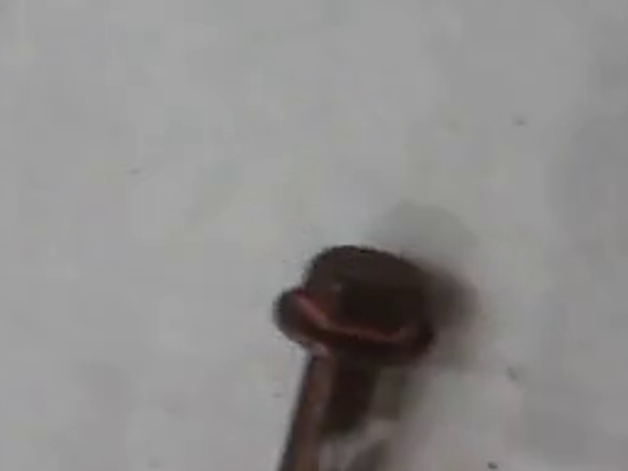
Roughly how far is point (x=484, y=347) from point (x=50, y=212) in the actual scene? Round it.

3 inches.

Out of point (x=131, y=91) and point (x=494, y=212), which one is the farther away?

Point (x=131, y=91).

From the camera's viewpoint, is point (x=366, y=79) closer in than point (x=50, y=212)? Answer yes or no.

Yes.

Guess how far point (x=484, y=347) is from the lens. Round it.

6 inches.

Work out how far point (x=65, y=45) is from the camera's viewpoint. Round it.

7 inches.

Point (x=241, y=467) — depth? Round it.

7 inches.

